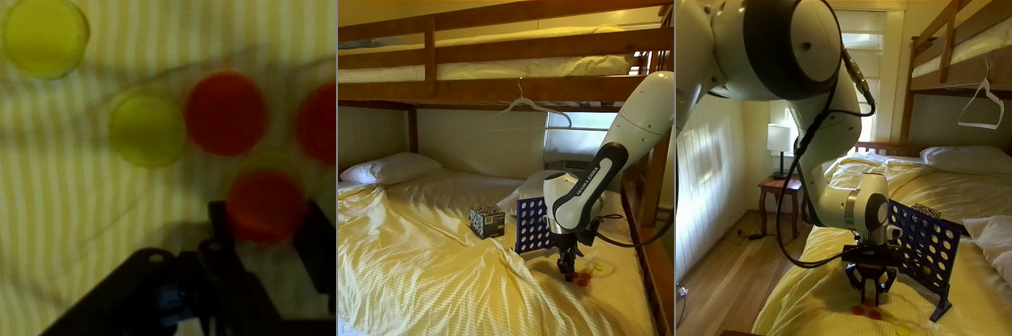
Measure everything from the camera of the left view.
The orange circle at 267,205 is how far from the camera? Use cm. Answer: 14.5 centimeters from the camera.
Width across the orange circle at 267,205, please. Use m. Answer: Somewhere near 0.030 meters.
